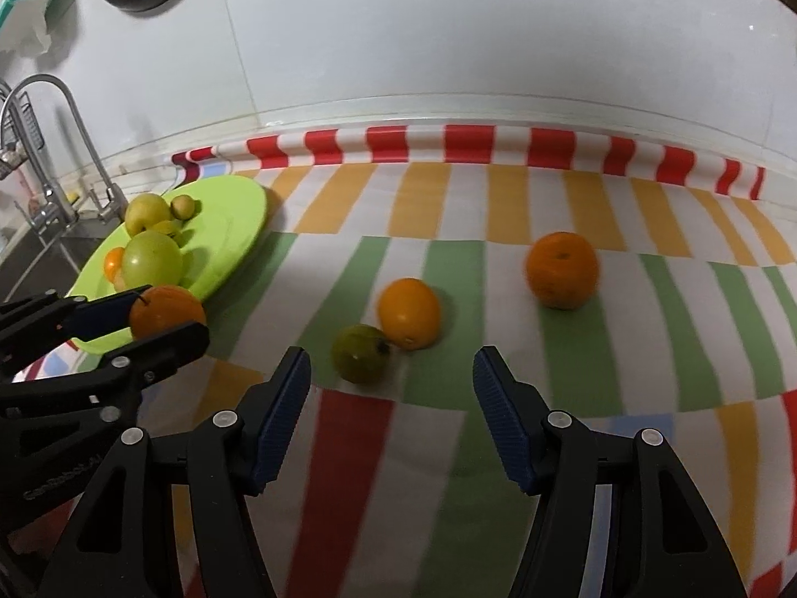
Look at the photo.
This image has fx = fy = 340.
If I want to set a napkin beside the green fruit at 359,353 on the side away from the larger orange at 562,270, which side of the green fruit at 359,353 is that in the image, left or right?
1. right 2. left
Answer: 2.
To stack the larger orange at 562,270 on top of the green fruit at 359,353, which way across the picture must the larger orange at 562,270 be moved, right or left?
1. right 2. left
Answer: 2.
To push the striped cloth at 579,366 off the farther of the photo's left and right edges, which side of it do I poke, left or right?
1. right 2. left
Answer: 1.
